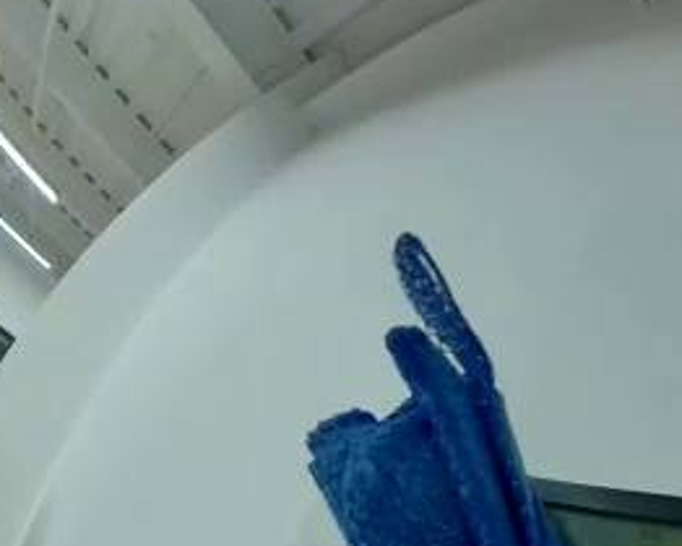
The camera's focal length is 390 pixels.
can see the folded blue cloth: yes
